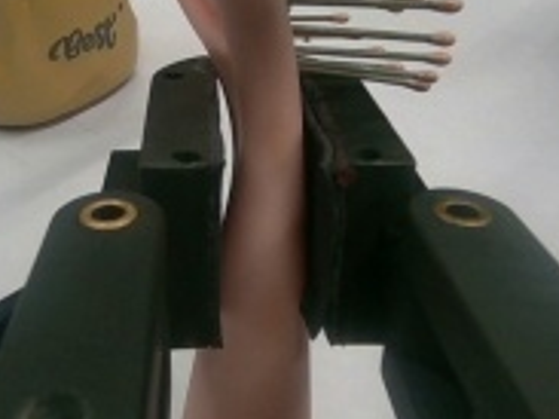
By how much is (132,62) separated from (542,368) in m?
0.253

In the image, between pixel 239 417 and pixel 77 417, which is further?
pixel 239 417

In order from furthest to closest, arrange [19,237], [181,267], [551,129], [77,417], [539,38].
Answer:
[539,38] → [551,129] → [19,237] → [181,267] → [77,417]

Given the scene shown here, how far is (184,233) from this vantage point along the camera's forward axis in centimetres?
8.2

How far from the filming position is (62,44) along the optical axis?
0.239 metres

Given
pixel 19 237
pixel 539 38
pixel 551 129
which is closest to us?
pixel 19 237

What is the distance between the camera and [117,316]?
6.0cm

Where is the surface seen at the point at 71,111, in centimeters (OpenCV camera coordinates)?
(-8.5, -4.0, 26.2)

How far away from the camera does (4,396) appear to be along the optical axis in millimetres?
51

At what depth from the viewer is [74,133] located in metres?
0.257

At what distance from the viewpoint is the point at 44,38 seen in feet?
0.766

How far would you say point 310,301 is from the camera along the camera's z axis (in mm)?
90

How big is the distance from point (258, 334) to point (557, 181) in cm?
19.7

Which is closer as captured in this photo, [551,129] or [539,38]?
[551,129]

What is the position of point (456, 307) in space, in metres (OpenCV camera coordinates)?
(0.016, 0.009, 0.065)

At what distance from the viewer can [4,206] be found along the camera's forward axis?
222 millimetres

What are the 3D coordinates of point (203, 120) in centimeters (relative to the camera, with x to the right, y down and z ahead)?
(-1.1, -1.2, 9.0)

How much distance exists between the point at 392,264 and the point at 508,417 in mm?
28

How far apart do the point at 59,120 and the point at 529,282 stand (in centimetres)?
23.1

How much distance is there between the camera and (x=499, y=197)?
0.243m

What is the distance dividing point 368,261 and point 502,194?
6.90 inches

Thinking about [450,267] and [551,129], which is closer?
[450,267]

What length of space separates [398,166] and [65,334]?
1.78 inches
